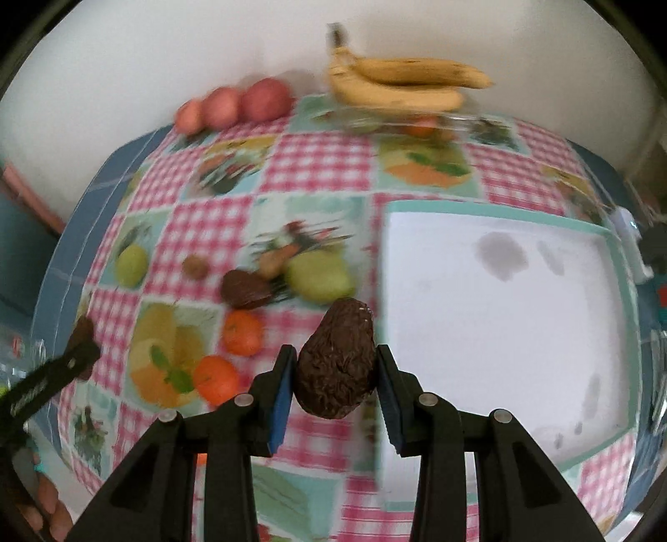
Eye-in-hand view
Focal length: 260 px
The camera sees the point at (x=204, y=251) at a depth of 9.1in.
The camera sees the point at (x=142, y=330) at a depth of 8.1in.
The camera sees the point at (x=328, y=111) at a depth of 12.1in.
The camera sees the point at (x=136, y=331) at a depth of 8.2in.
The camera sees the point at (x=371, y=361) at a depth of 3.9in.
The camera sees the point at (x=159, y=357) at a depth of 7.6in.
